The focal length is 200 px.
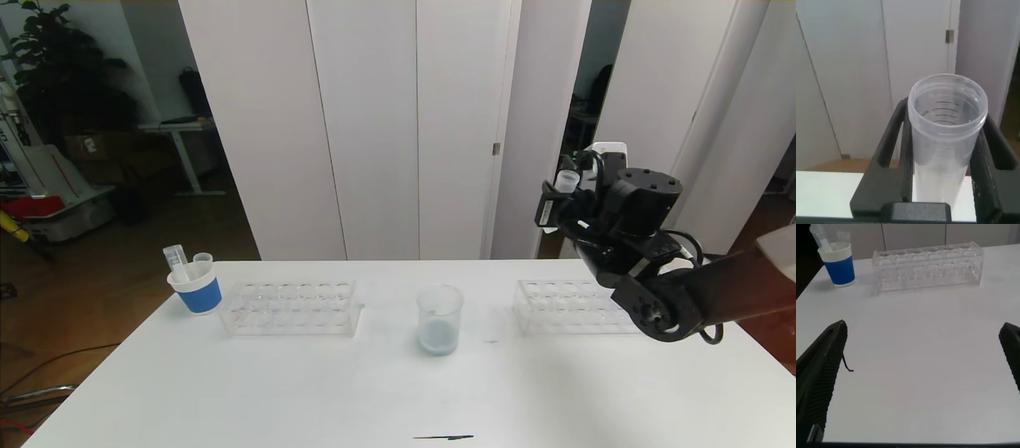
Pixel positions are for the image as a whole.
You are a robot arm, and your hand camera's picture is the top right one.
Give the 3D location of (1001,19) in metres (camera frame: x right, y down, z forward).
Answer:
(0.363, -0.358, 0.756)

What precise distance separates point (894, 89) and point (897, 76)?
84 millimetres

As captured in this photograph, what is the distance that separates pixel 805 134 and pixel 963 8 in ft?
3.65

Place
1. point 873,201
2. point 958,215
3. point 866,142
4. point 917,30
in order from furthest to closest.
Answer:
point 866,142 → point 917,30 → point 958,215 → point 873,201

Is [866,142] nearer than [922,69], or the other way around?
[922,69]

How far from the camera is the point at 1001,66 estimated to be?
32.73 inches

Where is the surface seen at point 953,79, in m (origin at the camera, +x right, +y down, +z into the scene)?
(0.025, -0.018, 0.109)

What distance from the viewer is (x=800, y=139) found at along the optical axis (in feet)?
4.19

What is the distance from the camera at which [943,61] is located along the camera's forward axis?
737 millimetres

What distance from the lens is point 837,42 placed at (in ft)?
3.28

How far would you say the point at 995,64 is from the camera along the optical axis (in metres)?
0.85

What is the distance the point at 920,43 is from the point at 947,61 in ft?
0.49

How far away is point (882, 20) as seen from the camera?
918 mm

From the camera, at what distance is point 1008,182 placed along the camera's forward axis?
0.225 ft

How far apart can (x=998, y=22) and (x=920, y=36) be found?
313mm

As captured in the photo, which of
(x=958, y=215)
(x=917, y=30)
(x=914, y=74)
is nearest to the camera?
(x=958, y=215)

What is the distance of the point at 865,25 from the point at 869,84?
0.976 feet

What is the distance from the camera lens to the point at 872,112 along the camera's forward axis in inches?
47.61

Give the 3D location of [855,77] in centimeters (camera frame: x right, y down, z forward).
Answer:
(-27.2, -18.3, 109.3)

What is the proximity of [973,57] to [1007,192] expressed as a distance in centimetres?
91.7

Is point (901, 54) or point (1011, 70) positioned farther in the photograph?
point (901, 54)

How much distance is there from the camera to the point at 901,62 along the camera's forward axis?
3.113ft
